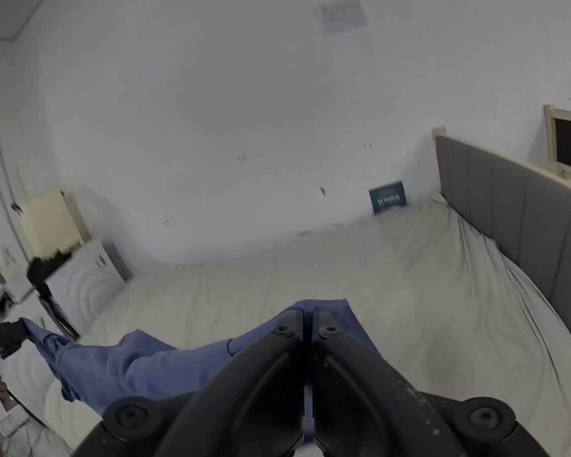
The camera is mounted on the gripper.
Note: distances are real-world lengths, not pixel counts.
* **the spot at (184, 201) ↔ the spot at (267, 162) distance:** 55.4 centimeters
* **estimated depth of the spot at (181, 29):** 94.5 centimeters
* **the spot at (441, 178) vs the spot at (368, 311) farther:** the spot at (441, 178)
* **the spot at (368, 311) to the spot at (441, 178) dist:** 73.5 centimeters
* **the spot at (267, 162) vs the spot at (195, 259) closest:** the spot at (267, 162)
